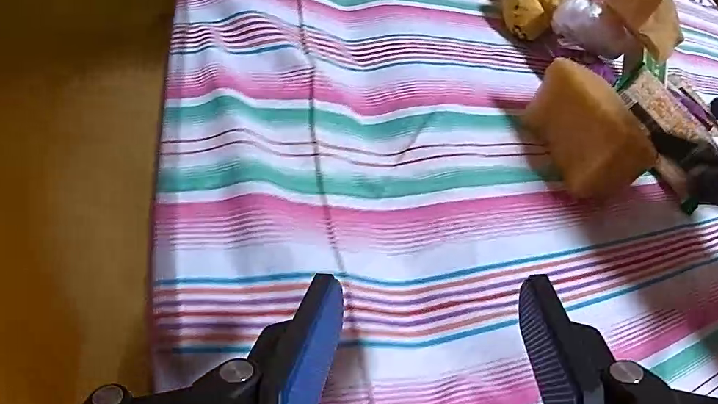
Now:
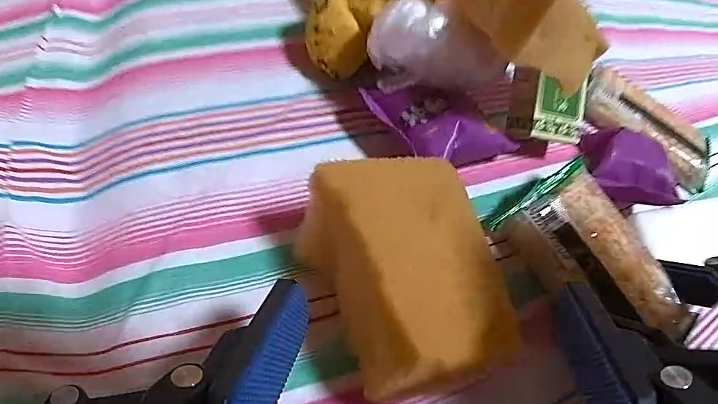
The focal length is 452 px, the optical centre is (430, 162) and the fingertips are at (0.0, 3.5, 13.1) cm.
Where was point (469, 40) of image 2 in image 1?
[610, 23]
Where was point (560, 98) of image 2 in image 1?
[655, 63]
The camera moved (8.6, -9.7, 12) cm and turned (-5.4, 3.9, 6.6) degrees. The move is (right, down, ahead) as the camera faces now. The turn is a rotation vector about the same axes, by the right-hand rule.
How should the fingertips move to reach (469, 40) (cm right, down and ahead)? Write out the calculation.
Match in image 1: (610, 23)
Lens distortion: too large to triangulate
Estimated depth ~ 18.7 cm
Right of the camera ~ 1.7 cm
Down from the camera ~ -5.2 cm
Offset = (right, down, depth) - fingertips = (1.7, -5.2, 18.7) - (0.0, 3.5, 13.1) = (1.7, -8.7, 5.6) cm
If I closed now, would that point be between the fingertips? no
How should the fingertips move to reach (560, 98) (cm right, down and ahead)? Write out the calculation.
Match in image 1: (655, 63)
Lens distortion: too large to triangulate
Estimated depth ~ 22.4 cm
Right of the camera ~ 6.7 cm
Down from the camera ~ -3.3 cm
Offset = (right, down, depth) - fingertips = (6.7, -3.3, 22.4) - (0.0, 3.5, 13.1) = (6.7, -6.8, 9.3) cm
If I closed now, would that point be between the fingertips? no
